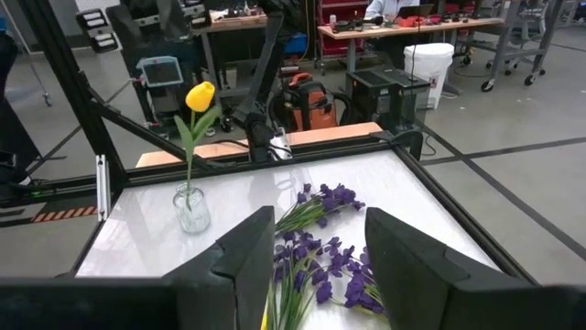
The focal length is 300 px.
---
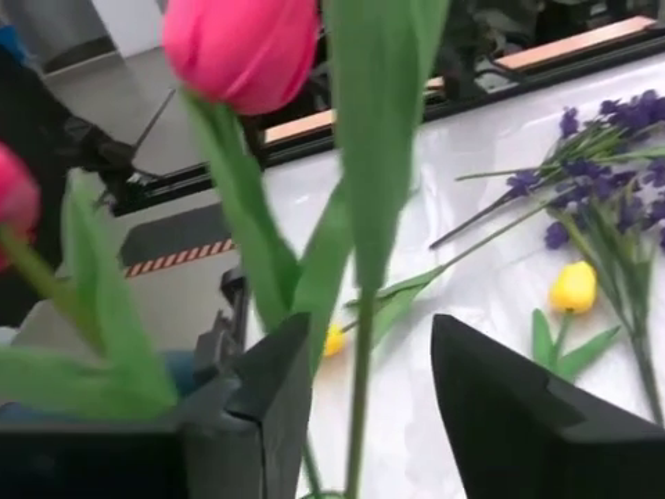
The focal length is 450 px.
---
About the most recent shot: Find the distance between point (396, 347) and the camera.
I'd estimate 0.41 m.
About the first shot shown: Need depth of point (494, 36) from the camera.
Close to 3.61 m.
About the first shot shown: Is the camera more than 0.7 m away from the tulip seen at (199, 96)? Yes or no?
No
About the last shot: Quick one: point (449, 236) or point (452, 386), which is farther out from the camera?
I think point (449, 236).
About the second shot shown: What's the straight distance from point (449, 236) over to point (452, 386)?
About 0.43 m.
